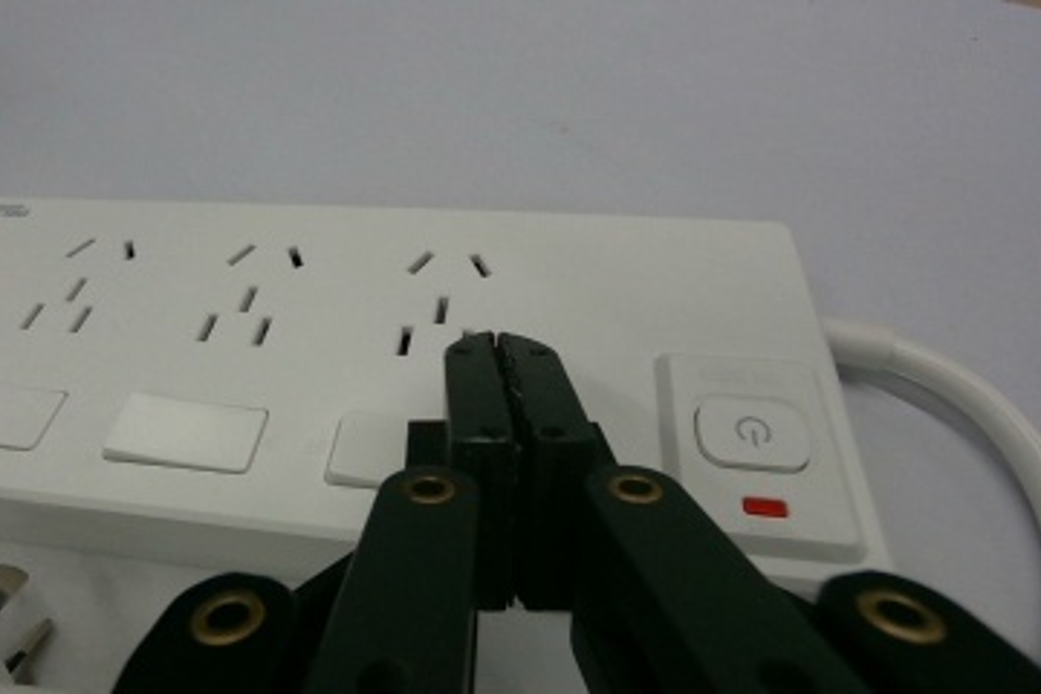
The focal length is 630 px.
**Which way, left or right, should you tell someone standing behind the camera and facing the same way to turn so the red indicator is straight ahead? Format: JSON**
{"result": "right"}

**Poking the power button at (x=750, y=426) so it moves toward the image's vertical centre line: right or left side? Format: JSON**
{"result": "right"}

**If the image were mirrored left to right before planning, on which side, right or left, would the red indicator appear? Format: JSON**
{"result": "left"}

